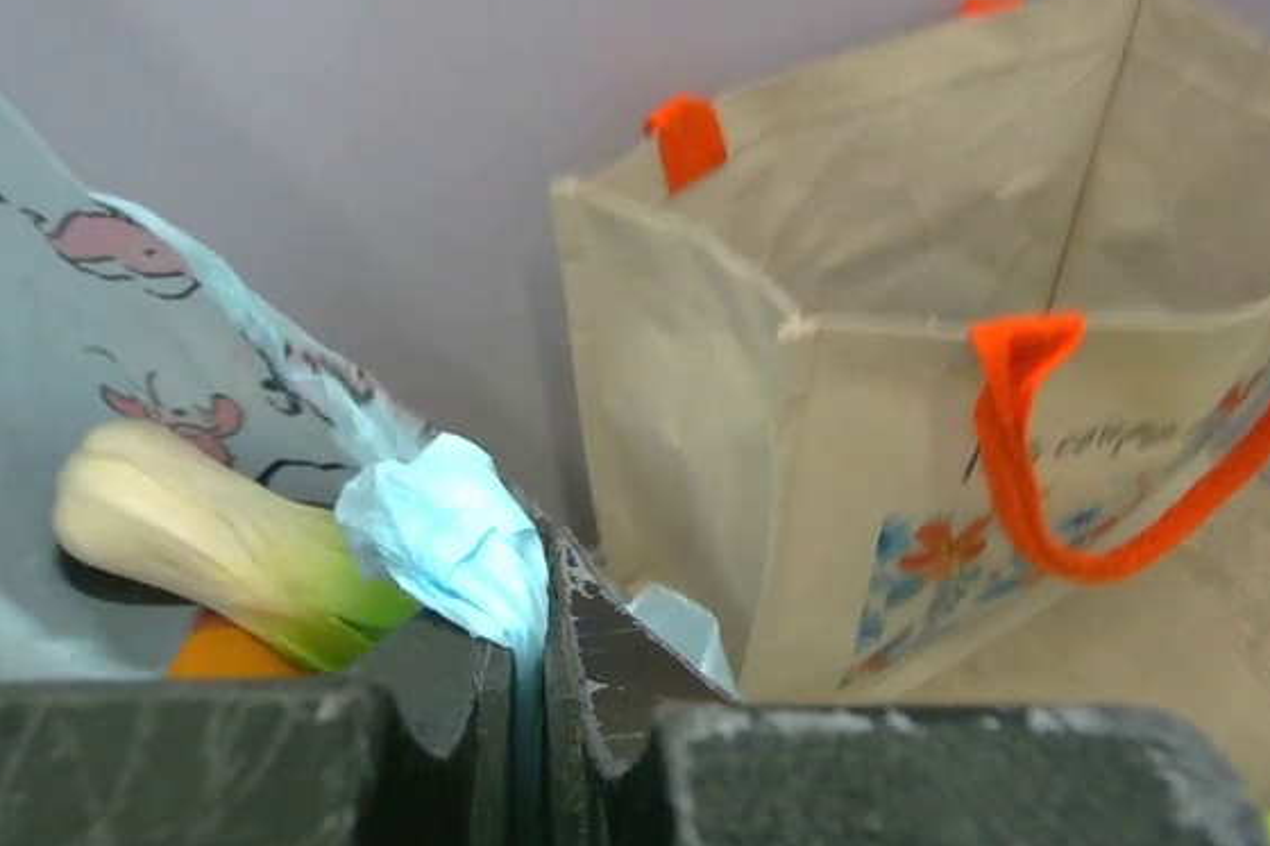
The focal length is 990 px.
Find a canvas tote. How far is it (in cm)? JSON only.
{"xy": [974, 271], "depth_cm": 55.9}
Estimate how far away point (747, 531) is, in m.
0.40
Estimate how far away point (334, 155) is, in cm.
43.4
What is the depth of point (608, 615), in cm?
10.2
